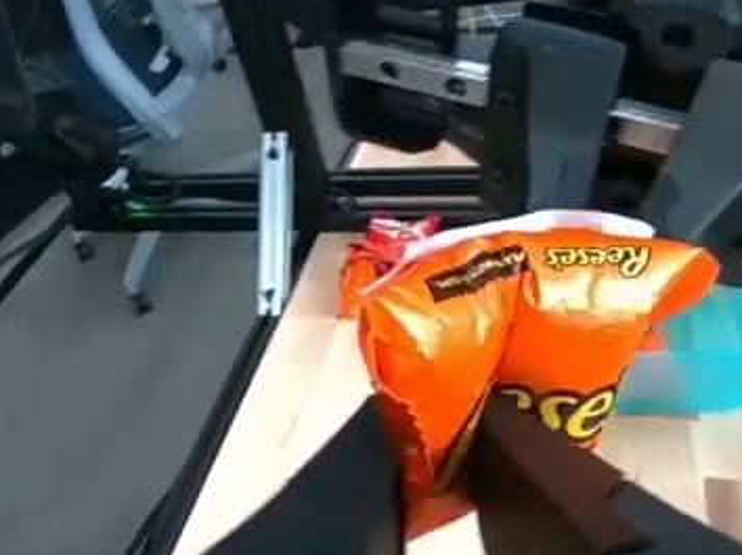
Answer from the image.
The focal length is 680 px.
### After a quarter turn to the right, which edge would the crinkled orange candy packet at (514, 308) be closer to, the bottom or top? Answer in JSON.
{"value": "bottom"}

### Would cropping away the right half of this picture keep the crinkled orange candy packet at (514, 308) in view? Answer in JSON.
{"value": "no"}

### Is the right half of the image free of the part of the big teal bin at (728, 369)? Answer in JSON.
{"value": "no"}

